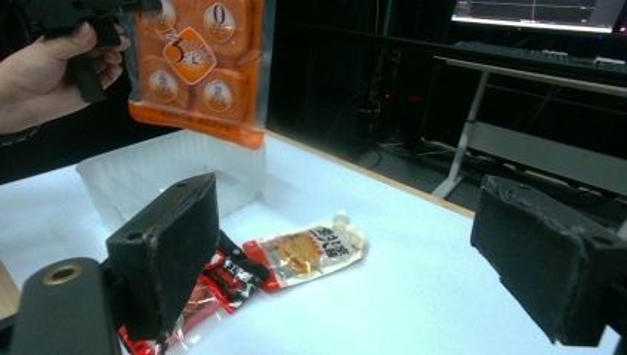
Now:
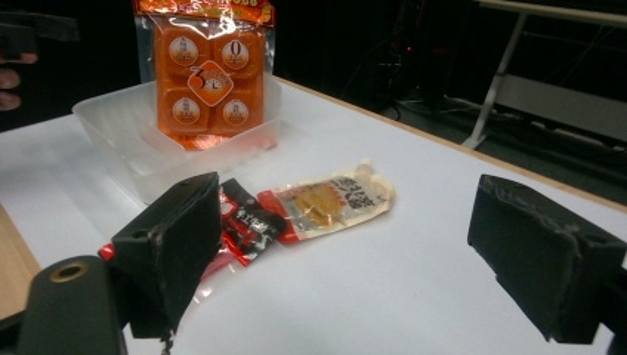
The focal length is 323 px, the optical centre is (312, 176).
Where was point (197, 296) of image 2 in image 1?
[185, 342]
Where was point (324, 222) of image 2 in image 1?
[303, 270]
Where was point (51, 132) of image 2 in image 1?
[47, 184]
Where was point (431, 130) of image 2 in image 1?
[410, 172]
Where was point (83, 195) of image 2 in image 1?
[78, 247]
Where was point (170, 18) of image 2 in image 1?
hidden
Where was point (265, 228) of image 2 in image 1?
[249, 277]
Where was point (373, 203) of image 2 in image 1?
[348, 251]
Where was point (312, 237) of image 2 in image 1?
[293, 284]
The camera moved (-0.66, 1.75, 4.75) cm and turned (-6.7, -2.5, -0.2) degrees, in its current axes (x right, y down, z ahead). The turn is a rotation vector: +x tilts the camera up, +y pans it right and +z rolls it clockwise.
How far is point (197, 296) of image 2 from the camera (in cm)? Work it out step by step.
Same point in image 1: (185, 342)
Lens distortion: small
Corrected for the turn = (185, 342) rotated by (6.7, 2.5, 0.2) degrees = (206, 294)
Parallax in x = 206 - 197 = 9 px, too small to triangulate
Depth by eye ≈ 29.0 cm
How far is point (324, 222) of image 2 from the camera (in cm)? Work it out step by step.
Same point in image 1: (303, 270)
Lens distortion: small
Corrected for the turn = (303, 270) rotated by (6.7, 2.5, 0.2) degrees = (317, 230)
Parallax in y = 230 - 222 = 8 px, too small to triangulate
Depth by eye ≈ 35.5 cm
